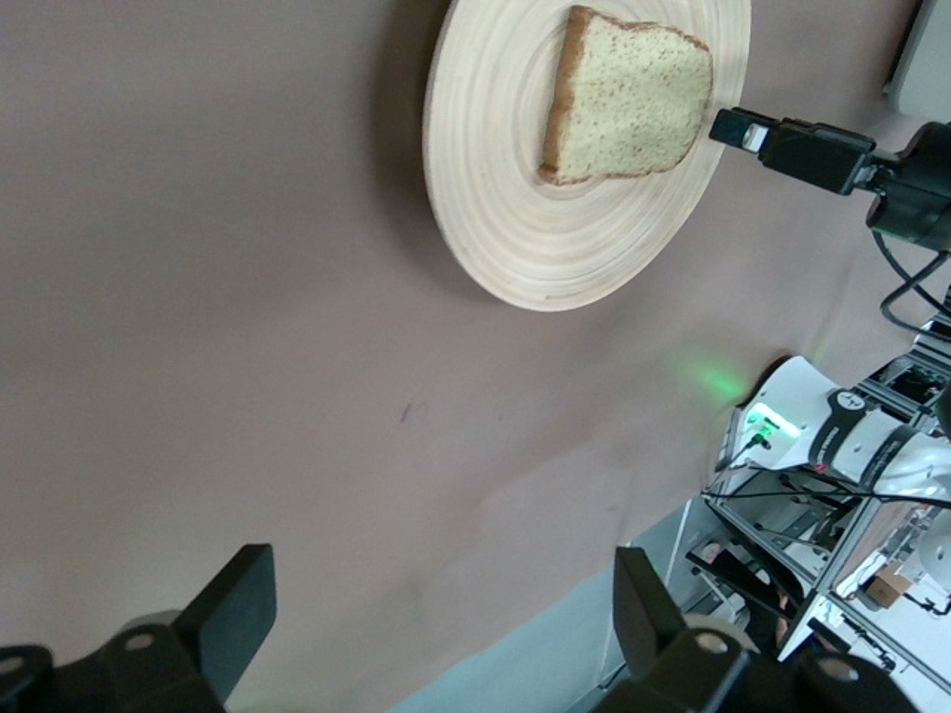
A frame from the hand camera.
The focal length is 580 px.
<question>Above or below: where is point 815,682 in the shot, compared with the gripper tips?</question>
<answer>below</answer>
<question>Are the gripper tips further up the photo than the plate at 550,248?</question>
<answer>no</answer>
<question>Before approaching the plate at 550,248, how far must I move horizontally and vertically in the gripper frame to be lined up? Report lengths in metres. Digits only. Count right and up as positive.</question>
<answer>[+0.067, +0.128]</answer>
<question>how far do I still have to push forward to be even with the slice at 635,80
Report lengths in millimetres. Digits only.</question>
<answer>275</answer>
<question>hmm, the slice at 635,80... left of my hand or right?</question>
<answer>right</answer>
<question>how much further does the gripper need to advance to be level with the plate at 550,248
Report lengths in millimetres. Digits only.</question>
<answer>316</answer>
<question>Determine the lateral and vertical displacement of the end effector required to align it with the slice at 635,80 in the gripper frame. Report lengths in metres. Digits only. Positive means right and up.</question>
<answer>[+0.123, +0.245]</answer>
